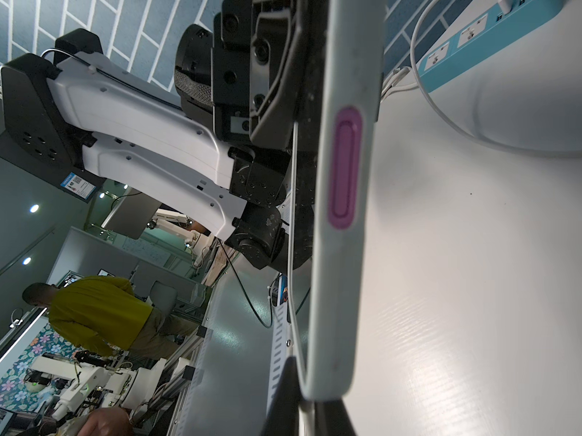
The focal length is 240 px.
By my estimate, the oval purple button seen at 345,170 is 5 centimetres from the camera.
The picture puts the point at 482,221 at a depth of 22 centimetres.
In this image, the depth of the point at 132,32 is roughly 51 centimetres.
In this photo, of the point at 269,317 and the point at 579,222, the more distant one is the point at 269,317.
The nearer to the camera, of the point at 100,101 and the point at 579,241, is the point at 579,241.
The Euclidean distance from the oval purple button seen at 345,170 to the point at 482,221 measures 24 centimetres.
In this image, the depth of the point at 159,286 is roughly 213 centimetres.
